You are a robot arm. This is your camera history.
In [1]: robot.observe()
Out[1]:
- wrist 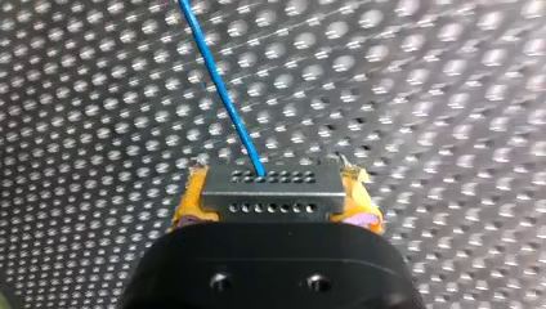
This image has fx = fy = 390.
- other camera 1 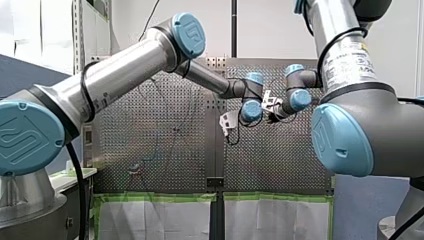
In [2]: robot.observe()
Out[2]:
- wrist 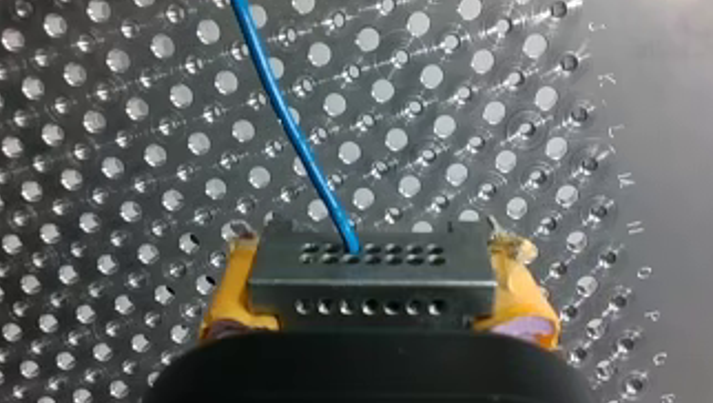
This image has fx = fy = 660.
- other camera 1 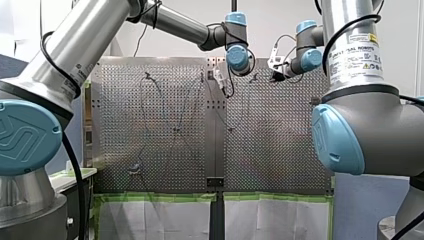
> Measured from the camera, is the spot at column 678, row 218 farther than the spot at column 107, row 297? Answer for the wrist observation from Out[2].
no
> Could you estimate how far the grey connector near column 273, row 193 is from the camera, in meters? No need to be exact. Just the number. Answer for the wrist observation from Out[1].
0.11
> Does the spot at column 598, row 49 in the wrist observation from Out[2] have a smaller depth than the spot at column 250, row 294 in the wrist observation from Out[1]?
no
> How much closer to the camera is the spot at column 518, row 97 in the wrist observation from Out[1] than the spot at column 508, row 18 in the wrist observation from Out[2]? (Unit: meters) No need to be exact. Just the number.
0.04
